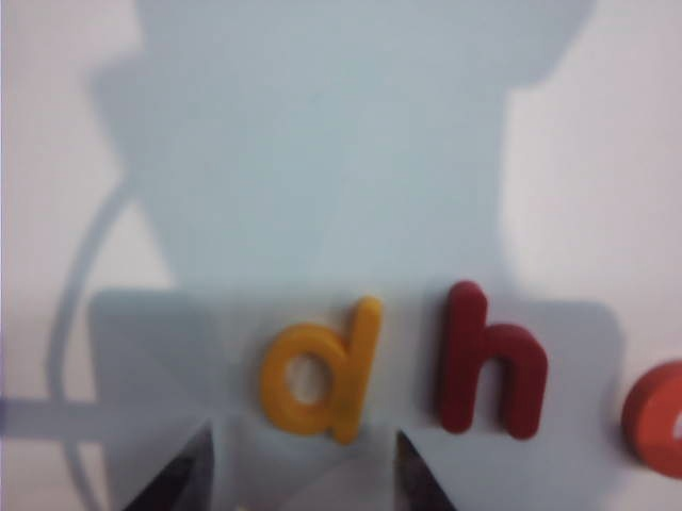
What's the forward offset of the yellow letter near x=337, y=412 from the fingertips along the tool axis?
It's 1 centimetre.

